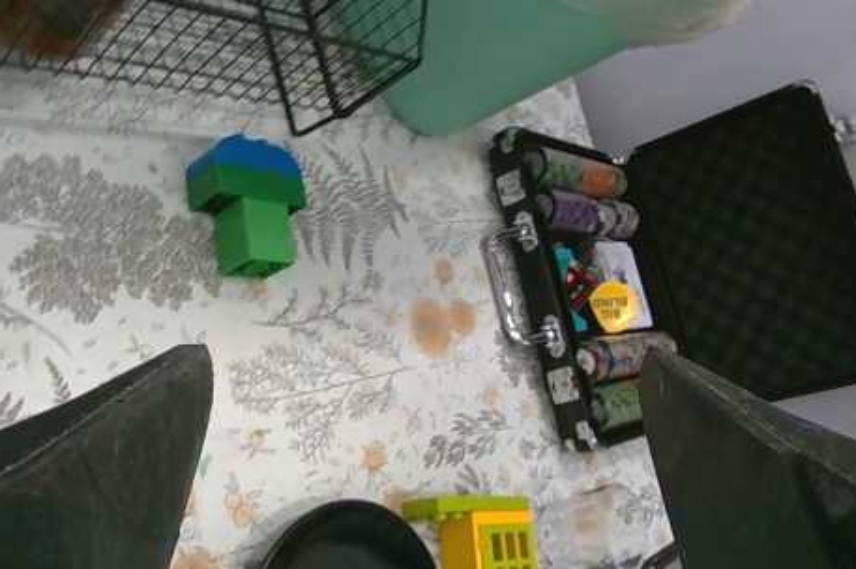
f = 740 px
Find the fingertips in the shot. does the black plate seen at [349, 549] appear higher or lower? lower
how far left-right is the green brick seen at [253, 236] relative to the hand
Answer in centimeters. 10.2 cm to the left
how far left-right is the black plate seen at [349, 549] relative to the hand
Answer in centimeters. 4.8 cm to the left
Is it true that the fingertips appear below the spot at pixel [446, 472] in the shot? no
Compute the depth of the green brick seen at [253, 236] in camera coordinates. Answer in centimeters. 41.8 cm
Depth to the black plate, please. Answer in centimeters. 43.0 cm
